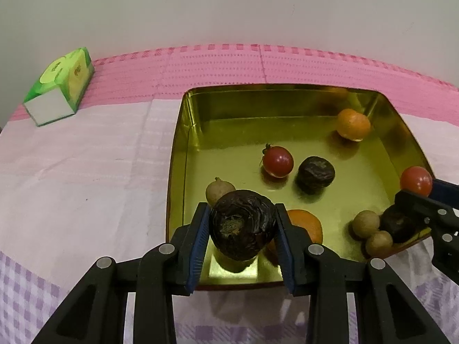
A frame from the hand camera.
How wide must the gripper open to fit around the small red tomato located at [278, 158], in meters?
Answer: 0.028 m
Which is at a greater distance from the camera, the orange located at [353, 124] or the dark wrinkled fruit located at [242, 221]?
Answer: the orange
Estimate the camera's range to the small red tomato located at [278, 158]. Answer in meters.
Answer: 0.182 m
